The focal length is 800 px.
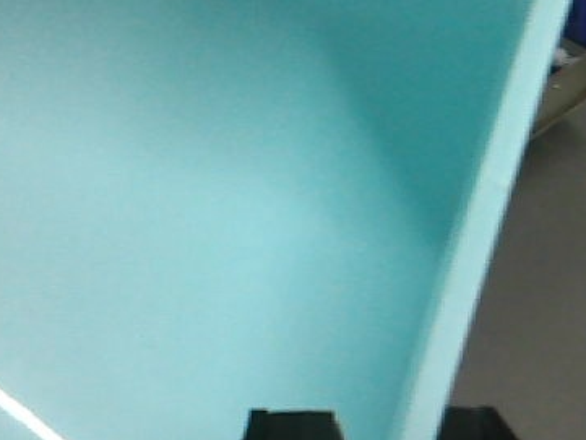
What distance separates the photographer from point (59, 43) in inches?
8.66

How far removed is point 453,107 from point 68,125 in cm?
10.1

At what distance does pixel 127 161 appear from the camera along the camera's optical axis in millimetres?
212

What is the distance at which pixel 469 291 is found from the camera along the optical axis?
4.58 inches

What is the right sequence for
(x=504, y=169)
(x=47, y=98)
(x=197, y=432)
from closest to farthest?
(x=504, y=169), (x=197, y=432), (x=47, y=98)

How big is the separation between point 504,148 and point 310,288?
8.8cm

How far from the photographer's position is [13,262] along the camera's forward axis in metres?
0.21

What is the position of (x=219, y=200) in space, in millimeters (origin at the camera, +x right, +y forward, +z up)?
(-19, 208, 5)

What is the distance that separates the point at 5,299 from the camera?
20.7cm

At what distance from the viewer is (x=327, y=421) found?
0.341 feet

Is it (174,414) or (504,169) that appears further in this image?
(174,414)

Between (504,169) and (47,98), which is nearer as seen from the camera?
(504,169)

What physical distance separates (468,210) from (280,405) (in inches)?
3.49

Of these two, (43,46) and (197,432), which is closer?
(197,432)

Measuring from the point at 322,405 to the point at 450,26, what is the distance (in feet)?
0.35

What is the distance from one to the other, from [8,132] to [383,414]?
121 millimetres

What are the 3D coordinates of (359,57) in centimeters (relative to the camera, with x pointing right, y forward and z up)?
(1.8, 21.5, 4.4)

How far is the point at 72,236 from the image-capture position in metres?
0.21

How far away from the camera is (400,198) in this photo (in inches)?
8.16

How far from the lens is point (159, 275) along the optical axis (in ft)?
0.67

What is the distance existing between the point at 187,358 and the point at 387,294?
5.2 centimetres

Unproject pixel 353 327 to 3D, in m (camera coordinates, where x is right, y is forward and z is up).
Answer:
(0.015, 0.197, -0.027)

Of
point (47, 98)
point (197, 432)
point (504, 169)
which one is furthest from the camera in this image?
point (47, 98)
